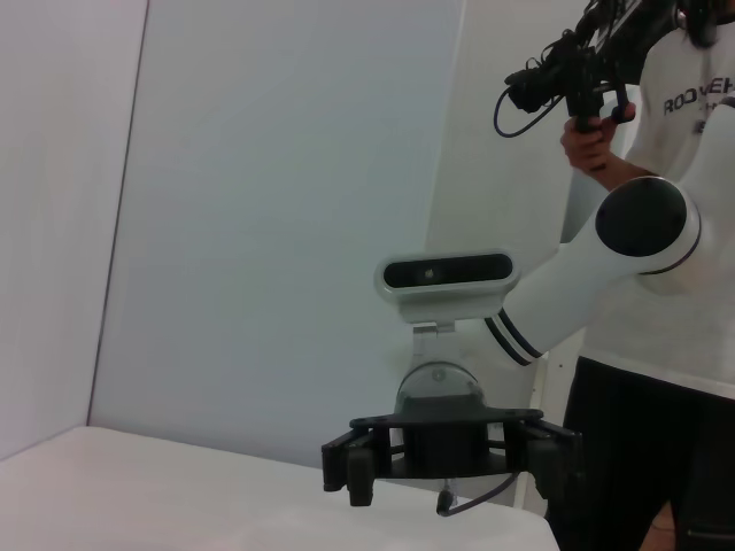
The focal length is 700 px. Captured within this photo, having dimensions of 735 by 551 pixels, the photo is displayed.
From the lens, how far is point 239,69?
2.782ft

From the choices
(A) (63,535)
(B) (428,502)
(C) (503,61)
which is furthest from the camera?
(C) (503,61)

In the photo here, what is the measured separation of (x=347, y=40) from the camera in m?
0.843

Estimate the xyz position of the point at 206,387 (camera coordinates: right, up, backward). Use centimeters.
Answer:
(-19.0, -13.5, -86.7)

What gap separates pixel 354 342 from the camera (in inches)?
33.84

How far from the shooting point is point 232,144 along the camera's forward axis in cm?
85.1

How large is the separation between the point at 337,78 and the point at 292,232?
193 millimetres

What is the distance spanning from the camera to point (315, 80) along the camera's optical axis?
0.846m

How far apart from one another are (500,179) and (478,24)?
1.365 ft

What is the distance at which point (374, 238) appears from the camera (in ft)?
2.796

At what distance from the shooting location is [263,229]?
855 millimetres

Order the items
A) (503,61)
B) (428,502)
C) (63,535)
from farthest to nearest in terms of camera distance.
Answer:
1. (503,61)
2. (428,502)
3. (63,535)

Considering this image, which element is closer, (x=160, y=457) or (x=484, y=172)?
(x=160, y=457)

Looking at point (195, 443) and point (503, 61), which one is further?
point (503, 61)

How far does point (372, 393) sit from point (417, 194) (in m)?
0.250

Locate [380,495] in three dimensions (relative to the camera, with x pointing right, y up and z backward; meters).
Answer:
(0.023, -0.238, -0.770)

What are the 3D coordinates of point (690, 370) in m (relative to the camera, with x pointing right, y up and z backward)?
(0.472, -0.131, -1.008)

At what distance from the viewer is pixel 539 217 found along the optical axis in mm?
1873

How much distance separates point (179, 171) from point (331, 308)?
0.248 metres

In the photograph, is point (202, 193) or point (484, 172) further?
point (484, 172)

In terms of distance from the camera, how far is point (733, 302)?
3.208 feet

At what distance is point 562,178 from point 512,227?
0.594 feet

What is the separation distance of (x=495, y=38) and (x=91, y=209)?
4.537 feet
